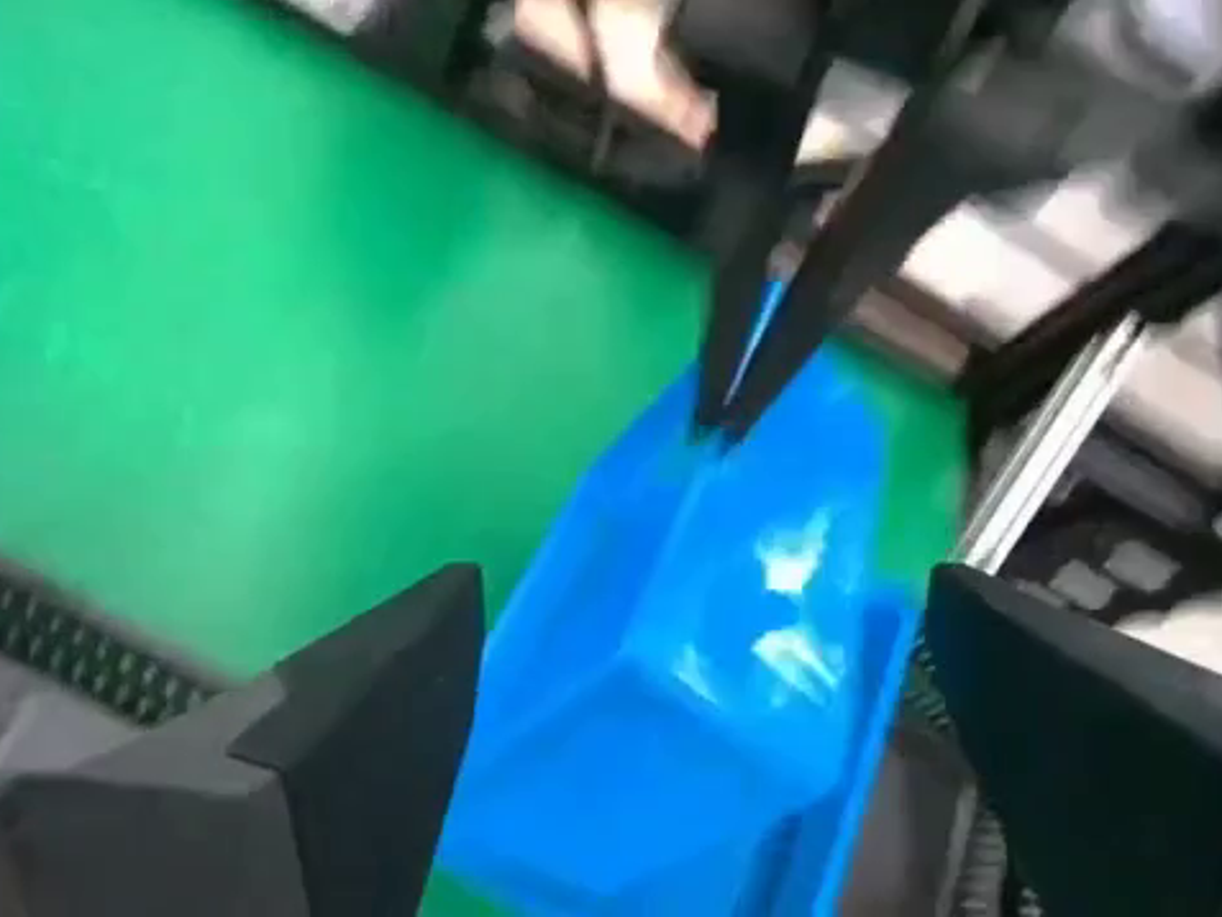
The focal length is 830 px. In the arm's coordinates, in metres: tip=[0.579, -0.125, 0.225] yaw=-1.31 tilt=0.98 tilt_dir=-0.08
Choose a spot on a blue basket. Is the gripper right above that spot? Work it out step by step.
Blue basket: at (672, 710)
Spot straight below the gripper: (367, 823)
Offset right in the image ≈ 0.023 m
Offset up in the image ≈ 0.001 m
Image right, in the arm's axes = (cos(yaw), sin(yaw)) = (cos(-1.31), sin(-1.31)) = (0.258, -0.966)
Image up, in the arm's axes = (-sin(yaw), cos(yaw)) = (0.966, 0.258)
Move = offset right × image right + offset up × image up = 0.023 × (0.258, -0.966) + 0.001 × (0.966, 0.258) = (0.007, -0.022) m
Goal = tip + move = (0.579, -0.125) + (0.007, -0.022) = (0.586, -0.147) m
Length of the move = √(0.007² + (-0.022)²) = 0.023 m
Lined up (within 0.02 m)? 0.023 ≥ 0.02, so no
